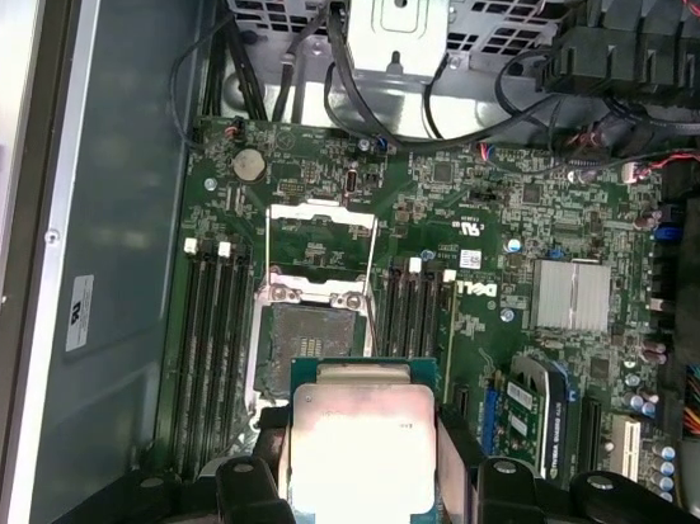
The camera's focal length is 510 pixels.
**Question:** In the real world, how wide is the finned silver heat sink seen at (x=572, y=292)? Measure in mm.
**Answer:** 45 mm

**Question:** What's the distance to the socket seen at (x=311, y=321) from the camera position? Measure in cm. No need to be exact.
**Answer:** 31 cm

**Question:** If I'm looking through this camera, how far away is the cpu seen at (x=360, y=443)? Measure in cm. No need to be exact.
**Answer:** 15 cm

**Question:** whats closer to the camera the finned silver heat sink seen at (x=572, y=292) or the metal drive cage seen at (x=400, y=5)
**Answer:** the metal drive cage

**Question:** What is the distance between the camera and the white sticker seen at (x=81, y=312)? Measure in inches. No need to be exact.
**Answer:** 8 in

